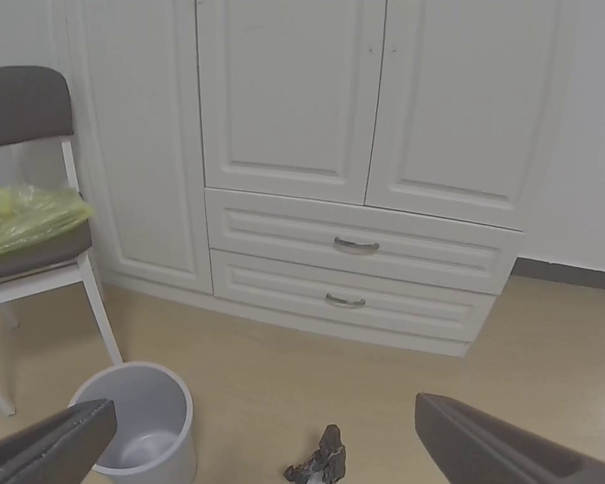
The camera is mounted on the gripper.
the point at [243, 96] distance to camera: 27.0 in
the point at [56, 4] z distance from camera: 23.8 in
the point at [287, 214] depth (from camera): 31.8 in
